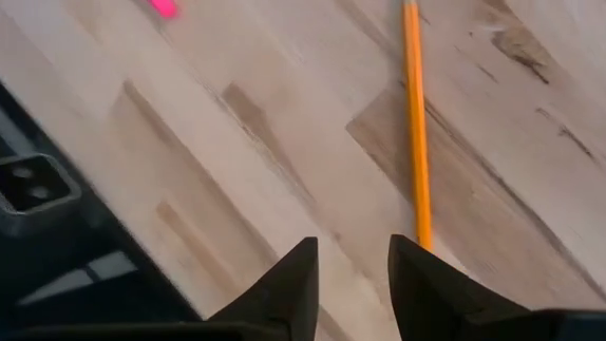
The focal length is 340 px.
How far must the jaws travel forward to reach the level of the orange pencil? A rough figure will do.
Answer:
Approximately 7 cm.
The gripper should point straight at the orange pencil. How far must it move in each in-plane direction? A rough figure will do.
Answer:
3 cm to the right and 7 cm up should do it.
